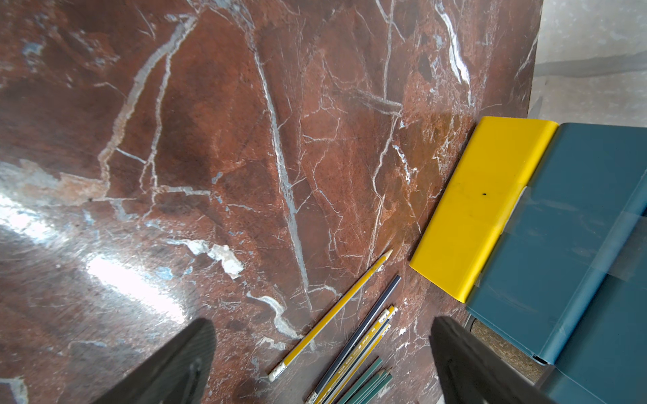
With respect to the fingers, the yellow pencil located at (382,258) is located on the right.
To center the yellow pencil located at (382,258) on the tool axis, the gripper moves 71 mm right and 88 mm down.
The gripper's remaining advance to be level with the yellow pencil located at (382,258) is 146 mm.
